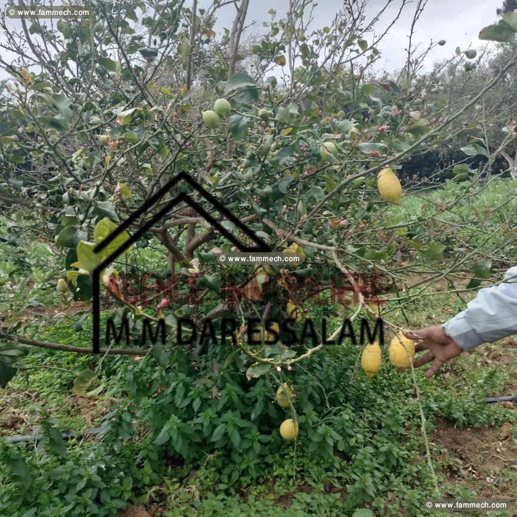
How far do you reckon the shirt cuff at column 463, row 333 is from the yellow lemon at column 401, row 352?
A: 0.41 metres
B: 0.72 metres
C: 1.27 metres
A: 0.41 metres
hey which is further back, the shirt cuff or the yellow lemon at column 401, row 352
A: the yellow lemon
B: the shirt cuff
B: the shirt cuff
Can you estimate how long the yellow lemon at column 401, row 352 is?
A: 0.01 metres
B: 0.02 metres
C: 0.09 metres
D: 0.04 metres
C: 0.09 metres
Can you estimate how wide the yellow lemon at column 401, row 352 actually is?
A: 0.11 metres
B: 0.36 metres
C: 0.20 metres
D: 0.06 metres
D: 0.06 metres
